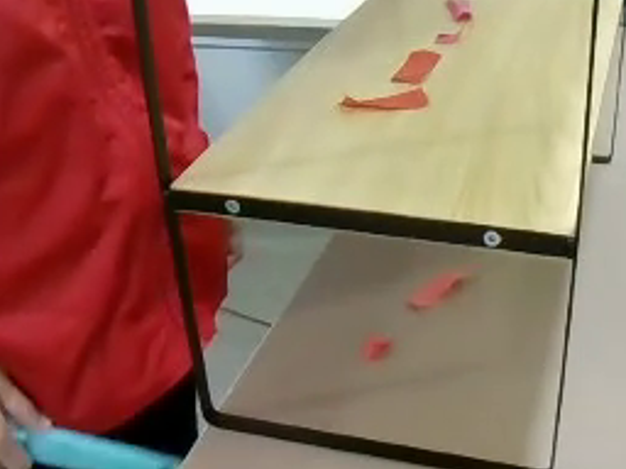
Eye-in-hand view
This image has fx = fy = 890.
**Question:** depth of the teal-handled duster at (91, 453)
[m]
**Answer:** ~0.691 meters

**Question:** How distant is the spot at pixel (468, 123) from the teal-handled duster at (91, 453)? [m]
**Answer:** ~0.413 meters

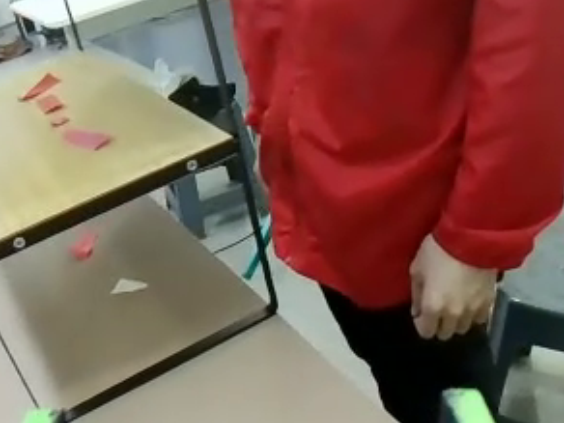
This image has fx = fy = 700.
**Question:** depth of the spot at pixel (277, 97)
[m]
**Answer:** ~0.754 meters

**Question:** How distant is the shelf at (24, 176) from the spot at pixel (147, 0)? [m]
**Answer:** ~1.430 meters

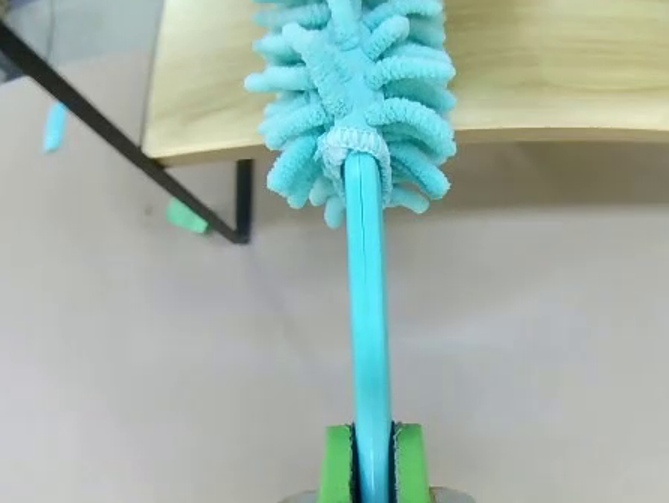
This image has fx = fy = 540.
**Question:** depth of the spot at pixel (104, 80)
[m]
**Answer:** ~0.454 meters

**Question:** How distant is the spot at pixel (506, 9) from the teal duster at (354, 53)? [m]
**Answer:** ~0.134 meters

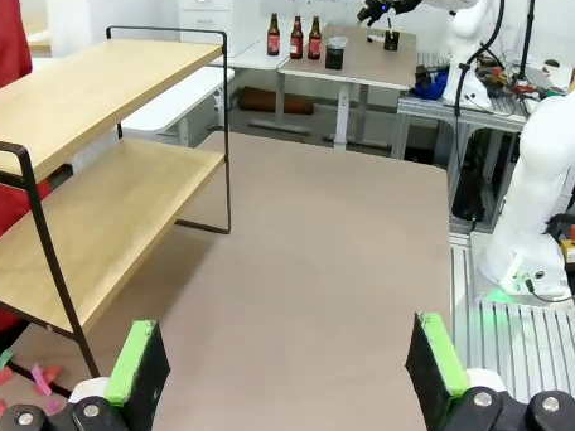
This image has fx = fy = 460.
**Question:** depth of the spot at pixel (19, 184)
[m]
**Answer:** ~0.311 meters

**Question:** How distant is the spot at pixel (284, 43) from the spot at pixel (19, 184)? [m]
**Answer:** ~2.024 meters

